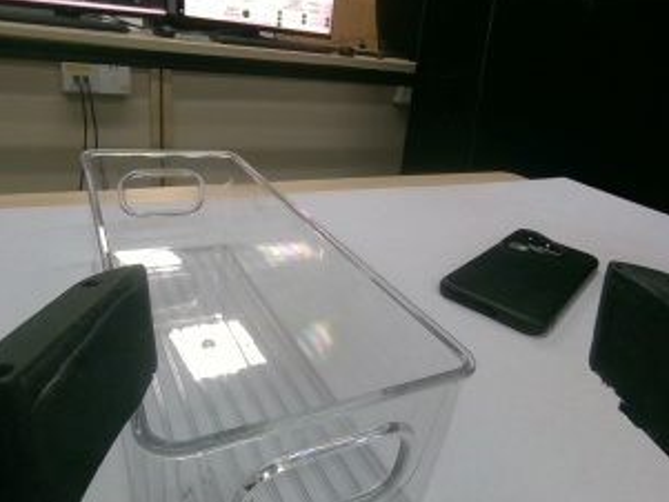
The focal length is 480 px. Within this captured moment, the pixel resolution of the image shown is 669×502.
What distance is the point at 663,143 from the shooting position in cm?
111.4

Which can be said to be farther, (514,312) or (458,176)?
(458,176)

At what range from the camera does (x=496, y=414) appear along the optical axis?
0.239 m

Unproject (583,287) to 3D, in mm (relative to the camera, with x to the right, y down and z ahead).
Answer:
(197, 29, 384)

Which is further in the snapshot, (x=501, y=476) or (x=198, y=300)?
(x=198, y=300)

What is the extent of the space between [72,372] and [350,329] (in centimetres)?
15.9

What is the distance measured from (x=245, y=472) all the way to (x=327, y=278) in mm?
118

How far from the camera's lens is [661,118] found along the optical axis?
1.119 m

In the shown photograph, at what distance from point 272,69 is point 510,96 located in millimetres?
771

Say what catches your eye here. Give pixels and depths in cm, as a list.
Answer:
- phone case (521, 278): 36.0 cm

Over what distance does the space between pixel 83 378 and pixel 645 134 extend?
1366mm

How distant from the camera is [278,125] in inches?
66.96

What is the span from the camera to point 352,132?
6.148 ft

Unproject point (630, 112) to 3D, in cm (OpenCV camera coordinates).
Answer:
(72.2, -34.0, 118.6)

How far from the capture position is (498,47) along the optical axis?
4.874 ft

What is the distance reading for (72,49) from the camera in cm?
100.0

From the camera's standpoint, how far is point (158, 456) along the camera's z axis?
0.348 feet

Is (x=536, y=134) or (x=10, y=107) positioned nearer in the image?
(x=10, y=107)
